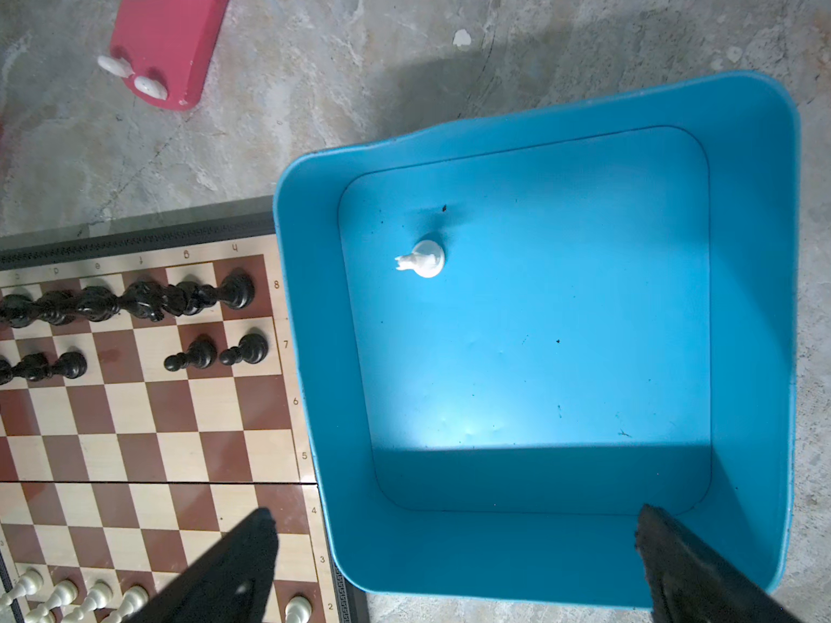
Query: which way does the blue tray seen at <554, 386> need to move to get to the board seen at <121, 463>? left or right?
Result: left
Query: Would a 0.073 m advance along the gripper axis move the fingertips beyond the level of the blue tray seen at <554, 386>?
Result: no
